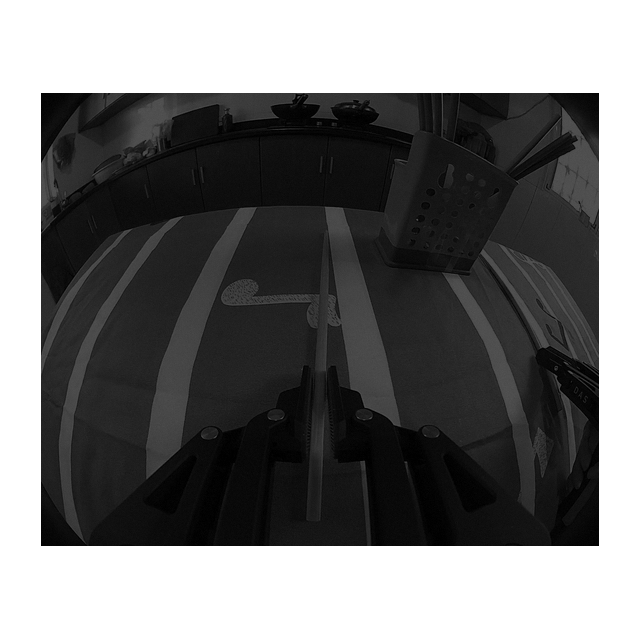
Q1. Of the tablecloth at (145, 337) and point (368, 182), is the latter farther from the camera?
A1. Yes

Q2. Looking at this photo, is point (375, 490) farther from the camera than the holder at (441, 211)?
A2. No

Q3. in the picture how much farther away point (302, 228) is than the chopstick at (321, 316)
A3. 9 centimeters

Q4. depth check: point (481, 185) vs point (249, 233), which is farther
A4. Point (249, 233)

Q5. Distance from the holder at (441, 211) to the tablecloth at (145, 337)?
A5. 28 centimeters

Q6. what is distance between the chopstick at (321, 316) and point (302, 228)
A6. 14 centimeters

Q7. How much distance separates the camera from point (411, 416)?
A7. 11 centimeters

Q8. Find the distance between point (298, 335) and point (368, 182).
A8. 130 centimeters

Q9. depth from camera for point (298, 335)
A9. 15 centimeters

